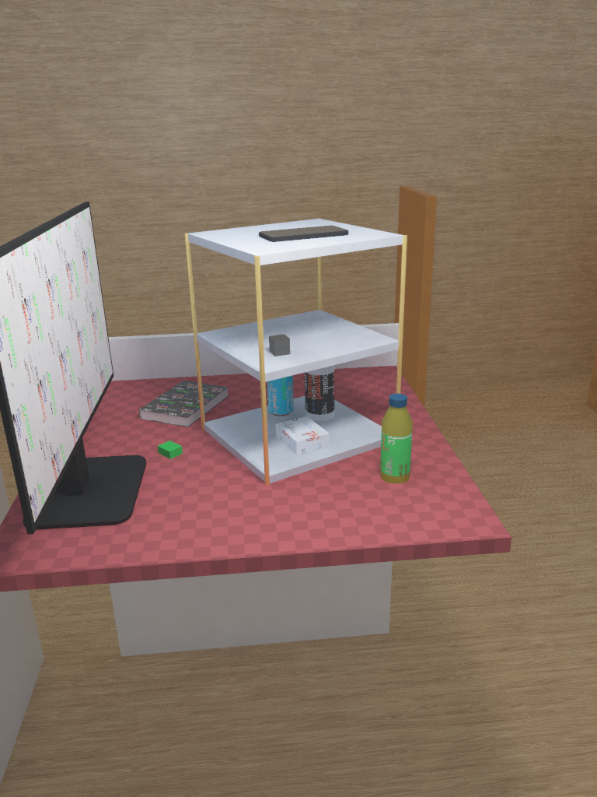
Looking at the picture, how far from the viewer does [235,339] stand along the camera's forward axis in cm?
123.0

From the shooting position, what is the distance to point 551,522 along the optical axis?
99.76 inches

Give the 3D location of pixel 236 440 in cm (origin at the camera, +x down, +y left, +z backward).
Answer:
(8.0, 11.9, -126.9)

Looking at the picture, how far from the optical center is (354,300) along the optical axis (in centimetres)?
346.1

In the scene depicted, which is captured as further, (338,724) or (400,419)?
(338,724)

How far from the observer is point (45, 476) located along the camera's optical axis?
35.07 inches

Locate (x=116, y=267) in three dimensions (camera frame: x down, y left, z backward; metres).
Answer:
(-0.627, 0.872, -3.150)

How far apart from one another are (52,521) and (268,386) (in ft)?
1.65

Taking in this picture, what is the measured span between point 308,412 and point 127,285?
211.4 cm

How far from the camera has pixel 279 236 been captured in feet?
3.58

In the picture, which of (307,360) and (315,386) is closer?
(307,360)

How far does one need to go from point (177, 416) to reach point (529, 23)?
9.361 ft

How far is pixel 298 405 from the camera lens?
4.646ft

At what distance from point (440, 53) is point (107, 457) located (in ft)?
8.96

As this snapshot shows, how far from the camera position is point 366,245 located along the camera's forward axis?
3.573 ft

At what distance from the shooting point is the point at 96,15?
2746mm

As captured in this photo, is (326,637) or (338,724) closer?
(338,724)
